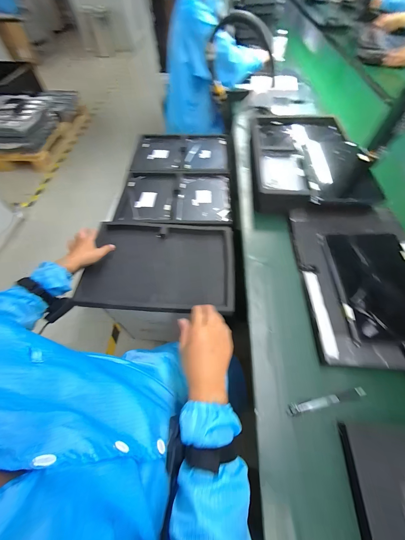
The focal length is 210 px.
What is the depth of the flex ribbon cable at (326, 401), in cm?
36.2
